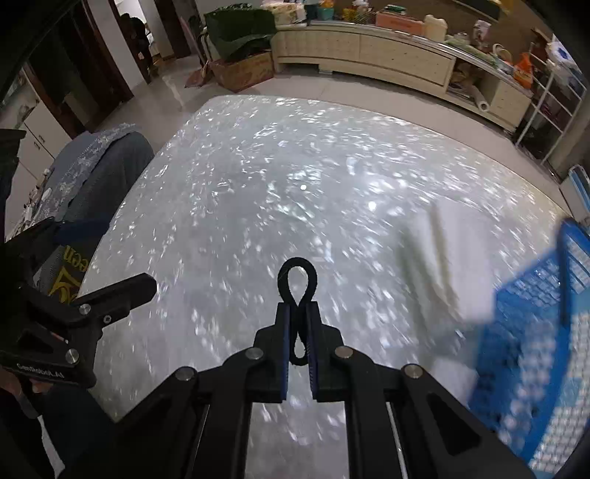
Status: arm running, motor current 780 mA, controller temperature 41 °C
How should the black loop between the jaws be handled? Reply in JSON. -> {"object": "black loop", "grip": "light pinch", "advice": "Keep the jaws closed while moving it, and avoid snagging or pulling it hard."}
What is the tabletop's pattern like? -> Shiny, with pale mottled flecks
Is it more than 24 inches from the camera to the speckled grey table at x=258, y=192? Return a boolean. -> False
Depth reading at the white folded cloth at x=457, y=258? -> 6.4 inches
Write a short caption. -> A black gripper holds a looped black cord over a shiny, pale grey table.
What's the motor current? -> 780 mA
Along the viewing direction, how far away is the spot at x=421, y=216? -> 7.6 inches
